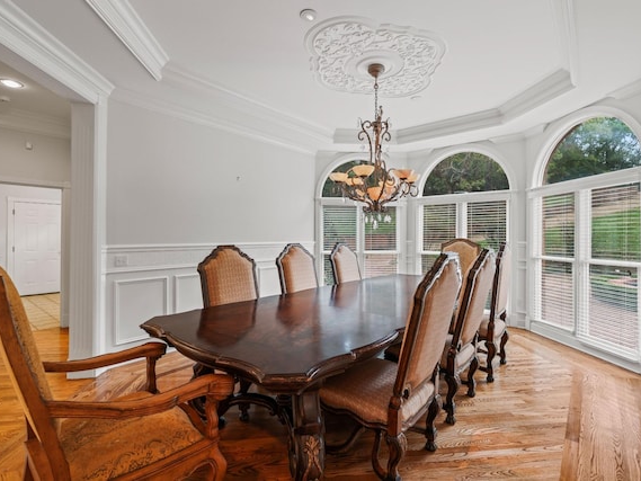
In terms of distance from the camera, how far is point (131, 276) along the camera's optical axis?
326cm

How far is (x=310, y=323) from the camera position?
1.86 meters

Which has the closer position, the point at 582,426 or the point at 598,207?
the point at 582,426

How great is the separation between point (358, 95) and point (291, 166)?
160 cm

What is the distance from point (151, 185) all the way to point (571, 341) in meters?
4.82

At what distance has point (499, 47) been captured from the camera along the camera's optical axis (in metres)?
2.61

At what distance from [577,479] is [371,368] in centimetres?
116

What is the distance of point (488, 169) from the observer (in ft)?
15.6

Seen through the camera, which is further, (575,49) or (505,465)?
(575,49)

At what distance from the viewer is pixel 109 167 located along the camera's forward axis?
313 centimetres

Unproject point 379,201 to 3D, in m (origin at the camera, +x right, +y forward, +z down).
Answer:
(0.52, 2.90, -0.35)

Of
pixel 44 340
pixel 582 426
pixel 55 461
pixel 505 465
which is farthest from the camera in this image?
pixel 44 340

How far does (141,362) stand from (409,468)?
269cm

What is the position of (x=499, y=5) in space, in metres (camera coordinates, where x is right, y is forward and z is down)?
(1.16, 2.12, -1.52)

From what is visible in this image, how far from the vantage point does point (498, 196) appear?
15.0 feet

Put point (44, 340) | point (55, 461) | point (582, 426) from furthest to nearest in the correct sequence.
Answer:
point (44, 340)
point (582, 426)
point (55, 461)

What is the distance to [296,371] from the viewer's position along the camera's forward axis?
47.9 inches

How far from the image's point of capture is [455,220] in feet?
16.5

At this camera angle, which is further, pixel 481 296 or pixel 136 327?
pixel 136 327

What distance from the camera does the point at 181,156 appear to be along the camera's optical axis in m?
3.64

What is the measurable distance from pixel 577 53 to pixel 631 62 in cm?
47

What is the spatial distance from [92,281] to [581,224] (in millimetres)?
4915

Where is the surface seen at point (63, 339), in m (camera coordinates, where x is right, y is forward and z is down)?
(-3.04, 3.98, 1.17)
